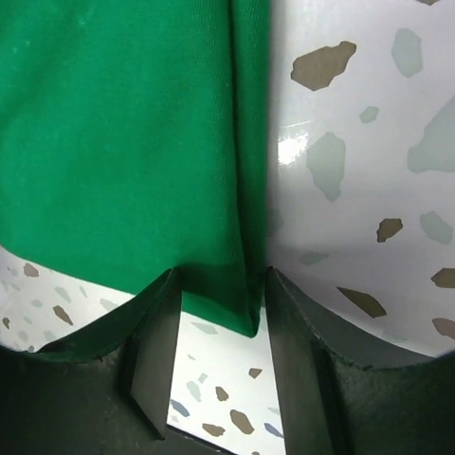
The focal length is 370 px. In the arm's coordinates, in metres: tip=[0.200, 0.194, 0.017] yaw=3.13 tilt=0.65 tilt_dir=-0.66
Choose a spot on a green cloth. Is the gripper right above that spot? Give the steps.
Green cloth: pixel (101, 123)
Where the gripper would land: (230, 271)
Gap right in the picture ≈ -0.059 m
Gap up in the picture ≈ 0.054 m
Picture right, in the arm's axes = (cos(yaw), sin(yaw)) = (cos(3.13), sin(3.13)) = (-1.000, 0.012)
Picture up, in the arm's axes = (-sin(yaw), cos(yaw)) = (-0.012, -1.000)
Move = gap right · picture right + gap up · picture up = -0.059 · (-1.000, 0.012) + 0.054 · (-0.012, -1.000) = (0.058, -0.055) m
Goal = tip + move = (0.200, 0.194) + (0.058, -0.055) = (0.258, 0.139) m
Length of the move = √(0.058² + (-0.055)²) = 0.080 m
Lined up (within 0.02 m)? 0.080 ≥ 0.02, so no
